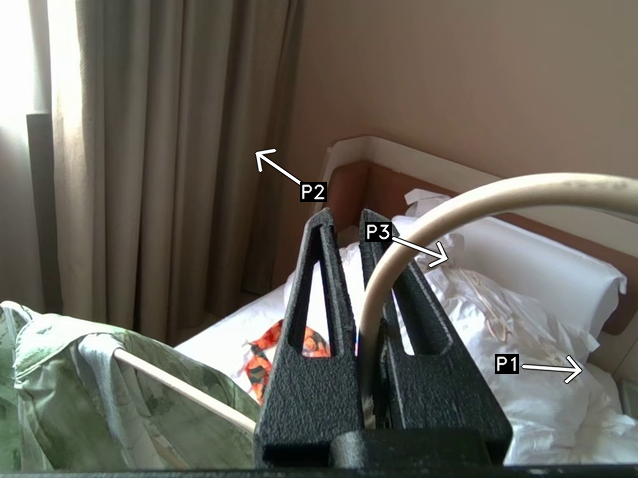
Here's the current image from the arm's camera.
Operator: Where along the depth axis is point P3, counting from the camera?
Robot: The distance from the camera to point P3 is 119 centimeters.
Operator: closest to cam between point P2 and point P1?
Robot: Between point P2 and point P1, the one closer to the camera is point P1.
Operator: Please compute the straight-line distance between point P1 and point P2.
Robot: Taking depth into account, point P1 and point P2 are 163 centimeters apart.
